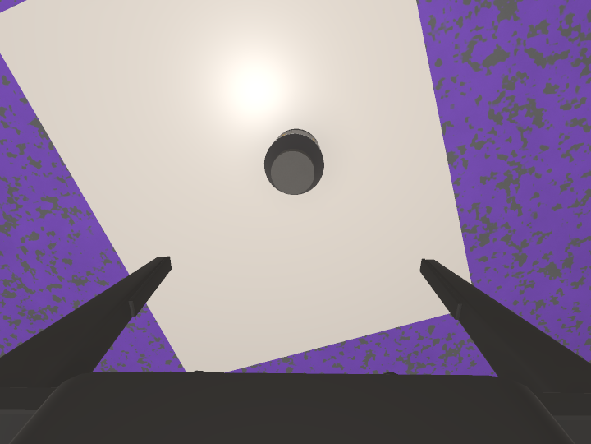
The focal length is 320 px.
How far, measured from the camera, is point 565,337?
1.228 feet

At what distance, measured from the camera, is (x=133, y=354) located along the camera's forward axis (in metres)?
0.400

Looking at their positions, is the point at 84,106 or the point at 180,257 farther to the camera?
the point at 180,257

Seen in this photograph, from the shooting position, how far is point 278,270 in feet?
1.164

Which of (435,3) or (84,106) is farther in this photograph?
(84,106)

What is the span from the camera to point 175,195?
32.9cm

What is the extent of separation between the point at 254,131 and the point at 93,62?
15.3cm

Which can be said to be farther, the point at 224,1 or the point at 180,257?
the point at 180,257

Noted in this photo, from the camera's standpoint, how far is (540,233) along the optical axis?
33.2cm

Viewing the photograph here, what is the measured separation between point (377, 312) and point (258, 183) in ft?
0.649

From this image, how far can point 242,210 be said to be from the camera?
33.2cm

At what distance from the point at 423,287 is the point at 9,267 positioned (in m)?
0.462

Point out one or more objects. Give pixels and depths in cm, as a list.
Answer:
- bottle (294, 162): 21.9 cm

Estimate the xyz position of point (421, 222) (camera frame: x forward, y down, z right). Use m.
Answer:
(0.331, 0.000, 0.129)

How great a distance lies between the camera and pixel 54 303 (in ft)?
1.240

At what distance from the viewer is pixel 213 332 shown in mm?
385

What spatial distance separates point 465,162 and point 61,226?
0.418 meters

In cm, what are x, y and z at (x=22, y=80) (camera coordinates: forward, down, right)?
(29.6, -12.9, -24.9)
